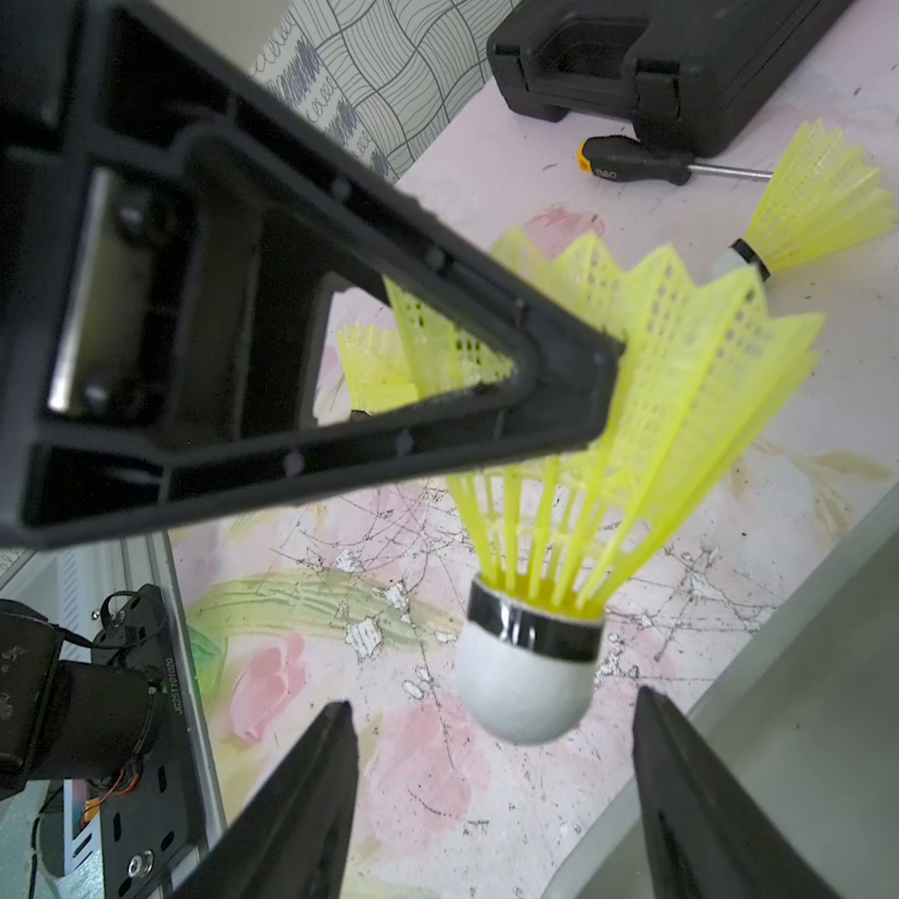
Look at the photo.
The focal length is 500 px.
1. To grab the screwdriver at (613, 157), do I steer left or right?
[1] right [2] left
1
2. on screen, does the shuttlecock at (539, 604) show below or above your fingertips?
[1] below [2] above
2
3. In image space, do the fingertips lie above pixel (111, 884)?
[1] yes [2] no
1
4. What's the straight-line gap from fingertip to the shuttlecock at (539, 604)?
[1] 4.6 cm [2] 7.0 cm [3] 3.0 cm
3
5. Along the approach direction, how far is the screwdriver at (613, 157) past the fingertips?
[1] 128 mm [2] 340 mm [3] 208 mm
2
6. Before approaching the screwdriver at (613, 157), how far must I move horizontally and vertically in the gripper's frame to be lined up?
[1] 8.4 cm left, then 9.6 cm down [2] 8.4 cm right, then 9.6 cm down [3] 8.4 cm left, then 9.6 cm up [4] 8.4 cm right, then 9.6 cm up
4
